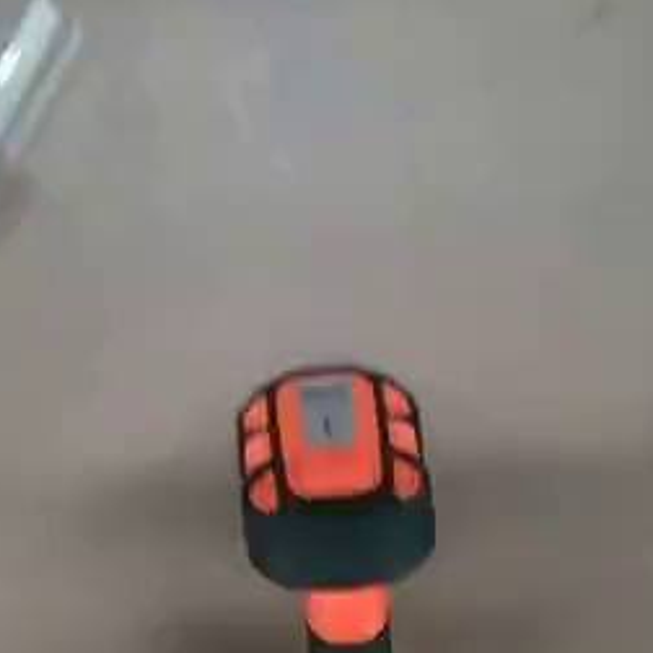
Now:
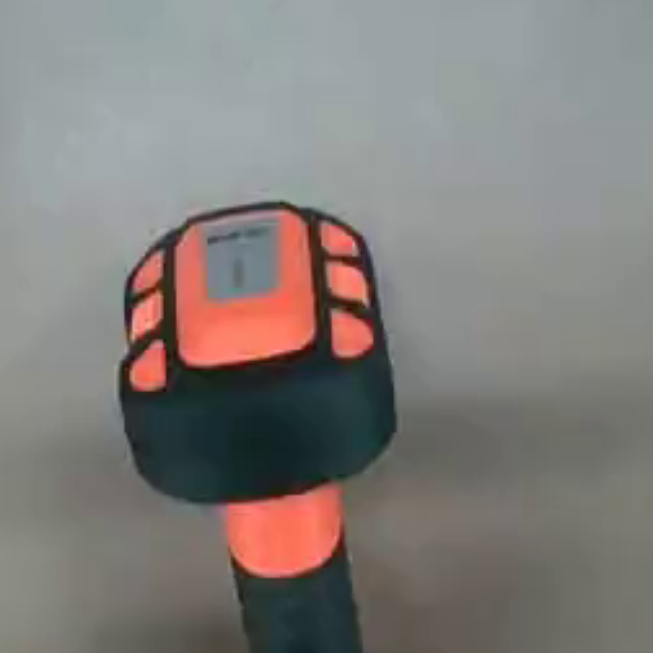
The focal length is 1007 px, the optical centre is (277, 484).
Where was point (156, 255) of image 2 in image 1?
[261, 399]
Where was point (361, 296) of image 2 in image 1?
[413, 450]
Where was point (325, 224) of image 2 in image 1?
[386, 387]
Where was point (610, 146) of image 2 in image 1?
[597, 339]
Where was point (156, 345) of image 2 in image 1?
[269, 475]
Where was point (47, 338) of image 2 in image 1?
[173, 449]
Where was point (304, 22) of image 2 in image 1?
[379, 238]
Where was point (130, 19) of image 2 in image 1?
[254, 228]
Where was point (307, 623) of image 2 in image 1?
out of view
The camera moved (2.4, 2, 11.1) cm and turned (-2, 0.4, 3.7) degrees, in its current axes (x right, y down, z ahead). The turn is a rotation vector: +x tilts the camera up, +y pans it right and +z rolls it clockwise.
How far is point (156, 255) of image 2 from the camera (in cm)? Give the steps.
Same point in image 1: (261, 399)
Lens distortion: small
Without the rotation = (261, 399) rotated by (2, -0.4, -3.7) degrees = (247, 365)
Shift in y = 365 - 255 = 110 px
Pixels from centre = 365 - 484 = -119 px
Depth = (focal length * move down - pixels from centre * move ahead) / shift = (1007 * 2 - (-119) * 11.1) / 110 = (2014 - (-1320.9)) / 110 = 3334.9 / 110 = 30.3 cm
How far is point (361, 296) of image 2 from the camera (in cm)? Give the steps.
Same point in image 1: (413, 450)
Lens distortion: small
Without the rotation = (413, 450) rotated by (2, -0.4, -3.7) degrees = (402, 406)
Shift in y = 406 - 296 = 110 px
Pixels from centre = 406 - 484 = -78 px
Depth = (focal length * move down - pixels from centre * move ahead) / shift = (1007 * 2 - (-78) * 11.1) / 110 = (2014 - (-865.8)) / 110 = 2879.8 / 110 = 26.2 cm
